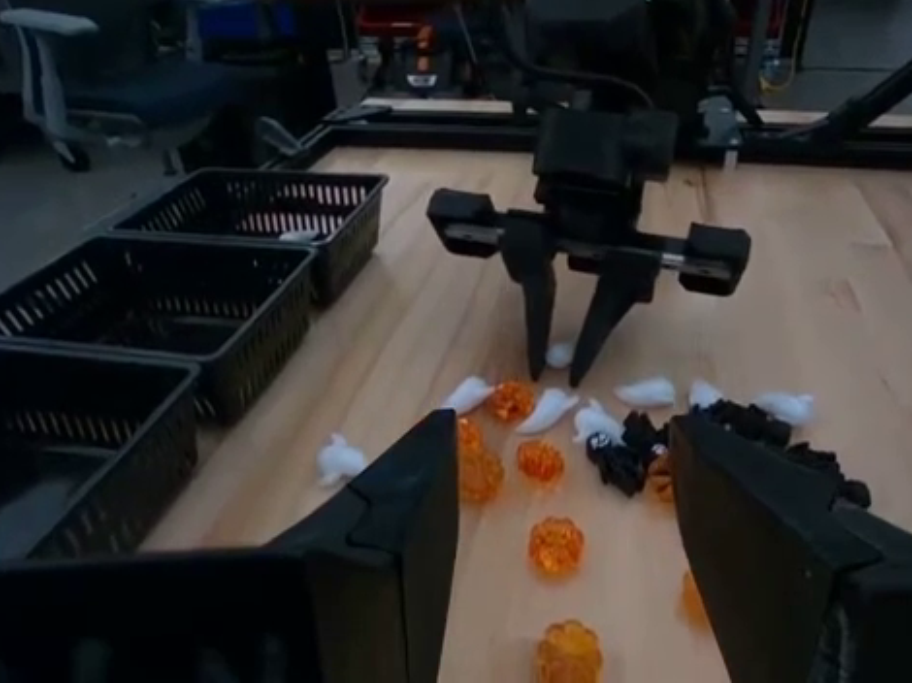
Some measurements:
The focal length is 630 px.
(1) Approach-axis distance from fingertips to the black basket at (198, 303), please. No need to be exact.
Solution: 0.29 metres more.
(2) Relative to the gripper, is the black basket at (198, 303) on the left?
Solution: Yes
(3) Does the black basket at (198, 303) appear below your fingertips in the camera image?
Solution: No.
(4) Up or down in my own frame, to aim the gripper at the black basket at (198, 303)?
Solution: The gripper should go down.
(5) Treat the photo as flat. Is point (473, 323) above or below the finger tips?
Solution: Point (473, 323) appears above the finger tips in the photo.
